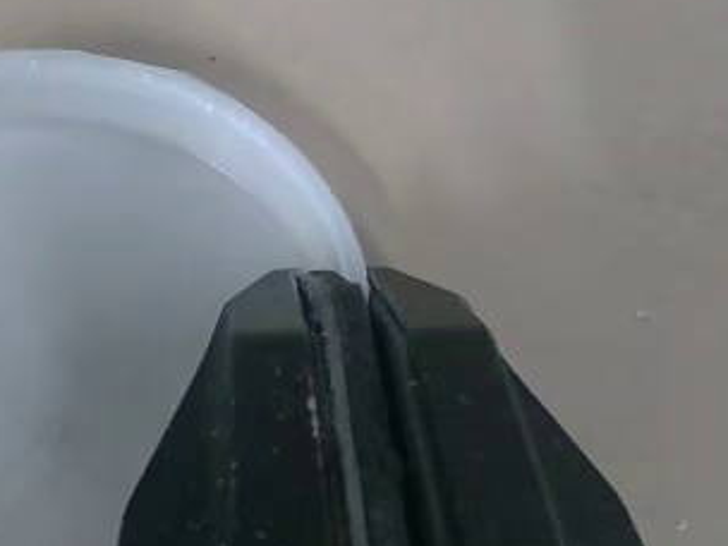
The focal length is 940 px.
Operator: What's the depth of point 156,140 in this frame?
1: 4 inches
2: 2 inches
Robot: 1: 4 inches
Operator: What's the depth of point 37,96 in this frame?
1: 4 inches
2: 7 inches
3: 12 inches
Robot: 1: 4 inches
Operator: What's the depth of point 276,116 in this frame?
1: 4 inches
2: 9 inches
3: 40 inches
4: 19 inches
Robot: 1: 4 inches
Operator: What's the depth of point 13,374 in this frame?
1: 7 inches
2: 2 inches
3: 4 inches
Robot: 3: 4 inches
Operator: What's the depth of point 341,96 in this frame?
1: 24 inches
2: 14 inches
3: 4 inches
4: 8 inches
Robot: 3: 4 inches
